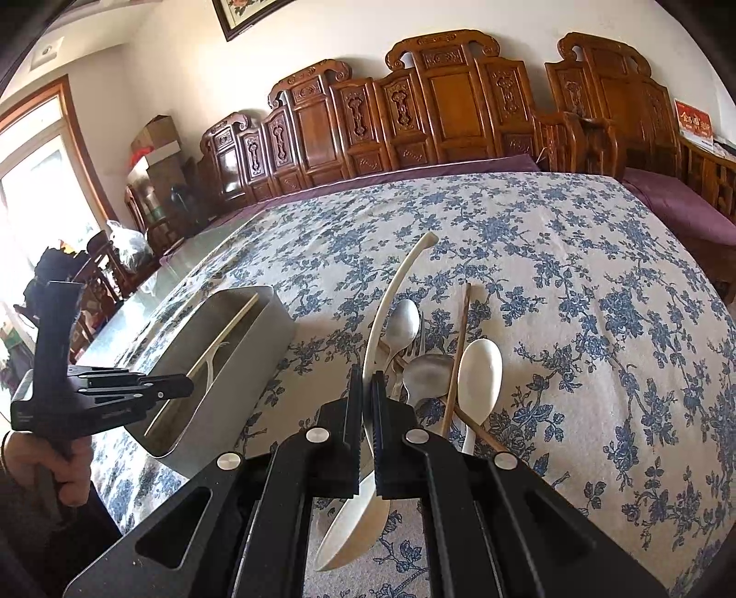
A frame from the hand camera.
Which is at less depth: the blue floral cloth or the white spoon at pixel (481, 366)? That's the white spoon.
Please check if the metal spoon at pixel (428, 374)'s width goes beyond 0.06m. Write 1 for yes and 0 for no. 0
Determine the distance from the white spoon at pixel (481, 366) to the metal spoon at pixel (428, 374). Somewhere around 0.042m.
